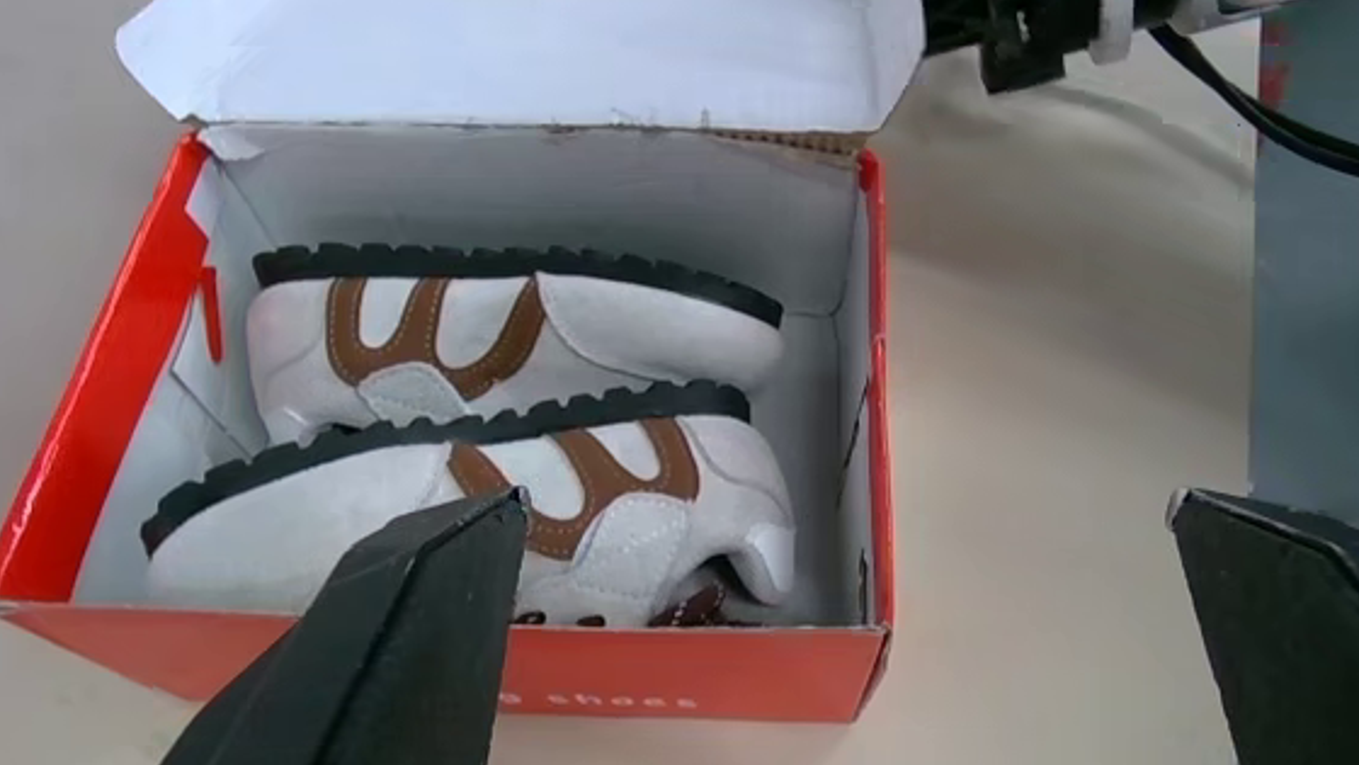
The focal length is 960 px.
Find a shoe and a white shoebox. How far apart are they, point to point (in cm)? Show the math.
Shoe: at (372, 333), depth ≈ 25.6 cm
White shoebox: at (615, 86), depth ≈ 26.3 cm
Gap in the image plane ≈ 9.4 cm
Depth gap = 26.3 − 25.6 = 0.7 cm
Total distance = √(gap in the image plane² + depth gap²) = √(9.4² + 0.7²) = 9.4 cm
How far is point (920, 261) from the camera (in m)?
0.333
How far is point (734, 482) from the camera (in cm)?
24.1
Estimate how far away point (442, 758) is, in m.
0.076
